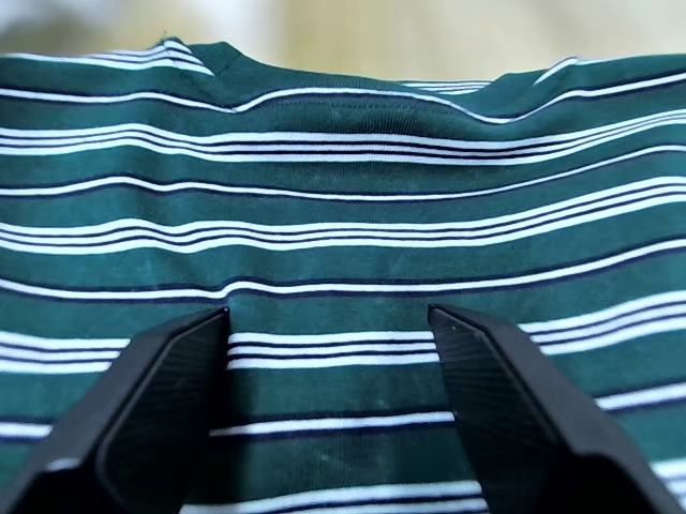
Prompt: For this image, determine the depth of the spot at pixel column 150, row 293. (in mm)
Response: 104 mm

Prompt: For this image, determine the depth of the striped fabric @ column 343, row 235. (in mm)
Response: 115 mm

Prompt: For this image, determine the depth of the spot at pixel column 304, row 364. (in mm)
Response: 92 mm

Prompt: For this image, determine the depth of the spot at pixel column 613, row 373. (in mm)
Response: 94 mm

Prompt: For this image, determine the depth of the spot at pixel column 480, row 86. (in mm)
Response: 149 mm

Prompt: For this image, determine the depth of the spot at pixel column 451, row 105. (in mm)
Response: 129 mm

